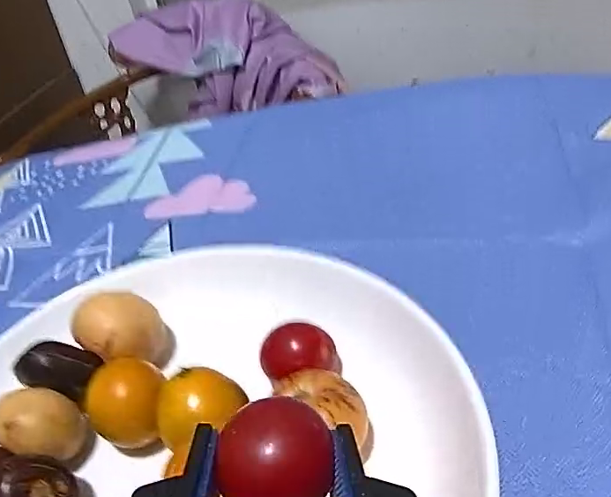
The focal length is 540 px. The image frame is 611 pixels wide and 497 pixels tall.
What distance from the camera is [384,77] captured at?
4.054ft

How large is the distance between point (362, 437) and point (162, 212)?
0.864 ft

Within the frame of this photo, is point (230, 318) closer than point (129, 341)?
No

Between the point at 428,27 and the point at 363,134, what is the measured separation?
0.875m

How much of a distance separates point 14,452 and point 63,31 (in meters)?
1.358

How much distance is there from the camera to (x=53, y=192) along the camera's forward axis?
472 mm

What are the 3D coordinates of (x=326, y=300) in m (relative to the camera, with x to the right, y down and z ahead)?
(0.010, 0.023, 0.243)

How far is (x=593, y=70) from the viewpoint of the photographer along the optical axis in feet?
3.638

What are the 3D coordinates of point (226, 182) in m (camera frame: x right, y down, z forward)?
(-0.059, -0.050, 0.405)

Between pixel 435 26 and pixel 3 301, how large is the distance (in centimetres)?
109.2

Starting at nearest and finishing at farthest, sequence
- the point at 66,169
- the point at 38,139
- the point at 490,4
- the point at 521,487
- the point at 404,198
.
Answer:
the point at 521,487, the point at 404,198, the point at 66,169, the point at 38,139, the point at 490,4

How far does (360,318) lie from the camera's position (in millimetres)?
230

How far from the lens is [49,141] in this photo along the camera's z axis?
3.367 feet

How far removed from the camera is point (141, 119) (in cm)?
129.5

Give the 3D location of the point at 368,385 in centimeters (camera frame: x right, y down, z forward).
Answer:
(2.6, 5.5, 21.5)

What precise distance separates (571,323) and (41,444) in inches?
9.60

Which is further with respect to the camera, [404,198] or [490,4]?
[490,4]

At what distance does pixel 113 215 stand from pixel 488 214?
27.7 centimetres

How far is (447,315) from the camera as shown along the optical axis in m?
0.257

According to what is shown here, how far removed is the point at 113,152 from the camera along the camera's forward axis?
494mm

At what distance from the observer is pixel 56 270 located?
36.5 centimetres

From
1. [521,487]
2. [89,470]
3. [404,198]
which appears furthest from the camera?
[404,198]

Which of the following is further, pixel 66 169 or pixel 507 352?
pixel 66 169
